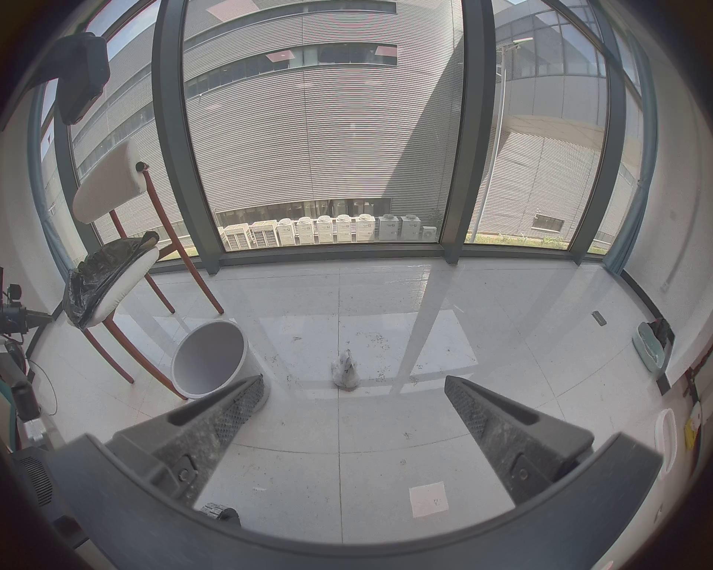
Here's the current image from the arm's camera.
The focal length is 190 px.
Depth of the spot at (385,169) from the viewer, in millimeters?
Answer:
899 mm
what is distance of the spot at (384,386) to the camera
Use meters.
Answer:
0.572 m
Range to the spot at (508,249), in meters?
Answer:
1.146 m
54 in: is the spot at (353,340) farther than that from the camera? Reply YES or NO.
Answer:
NO
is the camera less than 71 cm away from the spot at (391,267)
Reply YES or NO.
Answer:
NO
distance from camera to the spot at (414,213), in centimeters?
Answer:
105.3 cm
